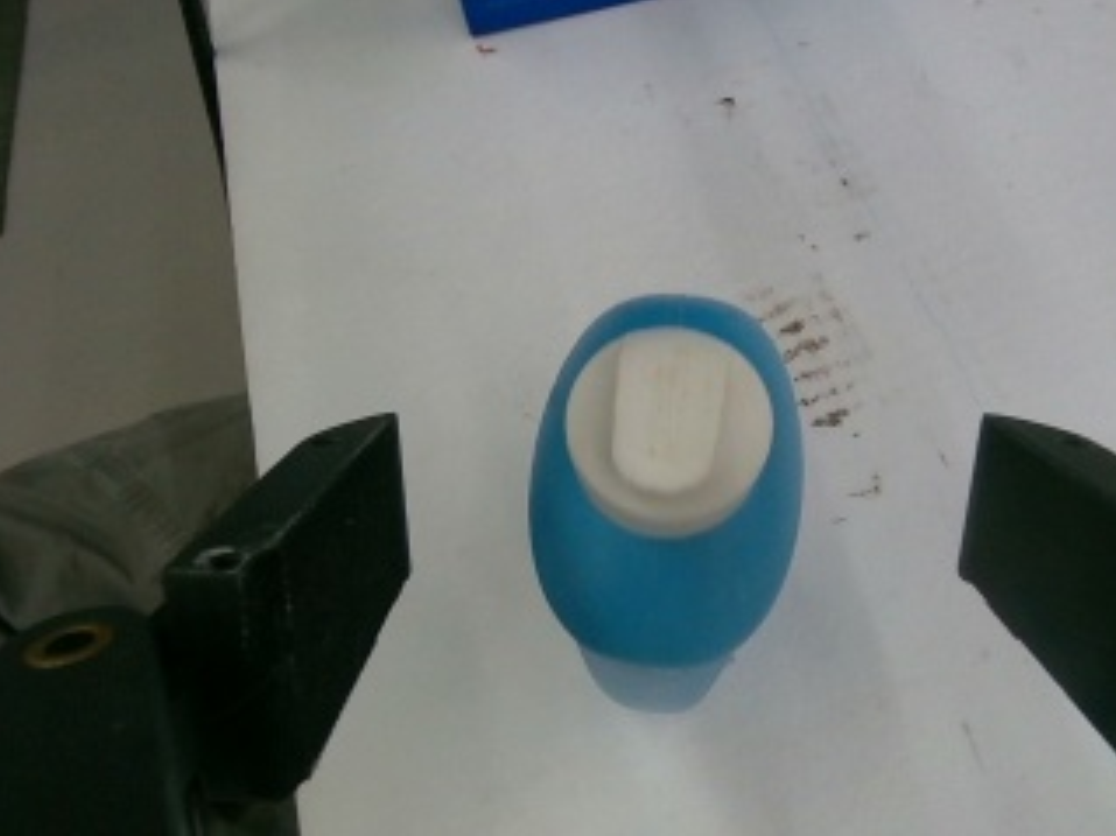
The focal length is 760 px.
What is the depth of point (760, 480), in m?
0.129
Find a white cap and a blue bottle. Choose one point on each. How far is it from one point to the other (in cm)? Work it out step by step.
White cap: at (669, 421), depth ≈ 12.1 cm
Blue bottle: at (662, 494), depth ≈ 11.8 cm
Gap in the image plane ≈ 1.1 cm
Depth gap = 12.1 − 11.8 = 0.3 cm
Total distance = √(gap in the image plane² + depth gap²) = √(1.1² + 0.3²) = 1.1 cm
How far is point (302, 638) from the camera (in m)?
0.071
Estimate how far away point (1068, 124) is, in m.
0.376
